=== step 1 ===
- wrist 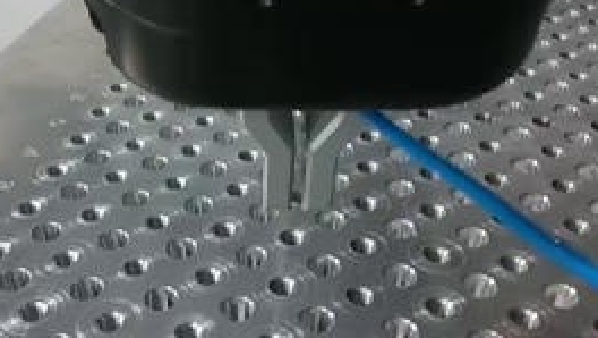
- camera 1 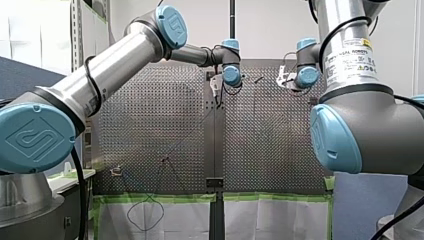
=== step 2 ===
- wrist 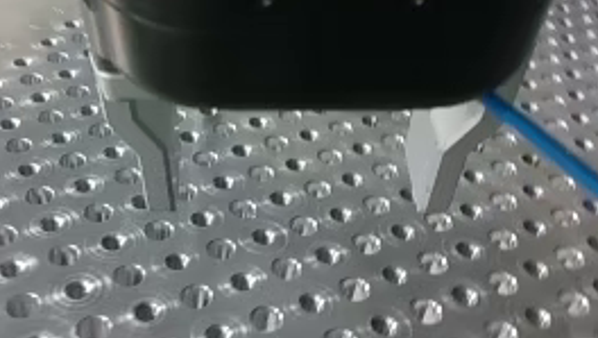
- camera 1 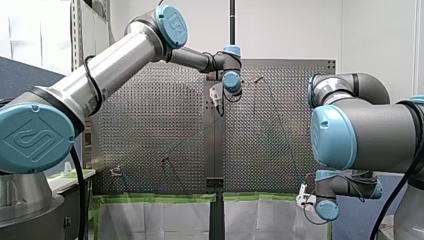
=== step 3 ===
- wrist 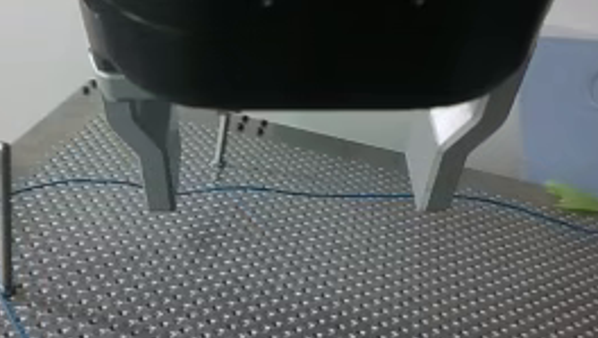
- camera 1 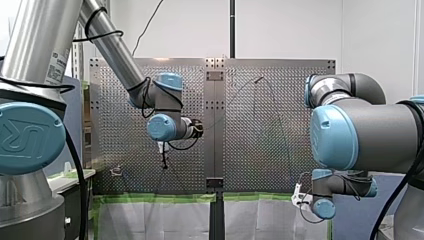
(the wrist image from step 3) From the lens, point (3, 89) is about 1.624 metres away.
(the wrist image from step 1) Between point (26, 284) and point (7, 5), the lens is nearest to point (26, 284).
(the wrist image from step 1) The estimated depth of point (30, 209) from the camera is 0.206 metres.
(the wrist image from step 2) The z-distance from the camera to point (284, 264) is 0.202 metres.
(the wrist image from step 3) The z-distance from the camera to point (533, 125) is 1.197 metres.
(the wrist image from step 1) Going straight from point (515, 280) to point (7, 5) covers 1.332 metres.
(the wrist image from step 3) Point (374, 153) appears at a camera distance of 1.006 metres.
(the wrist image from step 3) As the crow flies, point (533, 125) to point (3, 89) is 1.196 metres.
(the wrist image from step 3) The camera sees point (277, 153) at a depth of 0.952 metres.
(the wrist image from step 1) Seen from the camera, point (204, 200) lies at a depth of 0.211 metres.
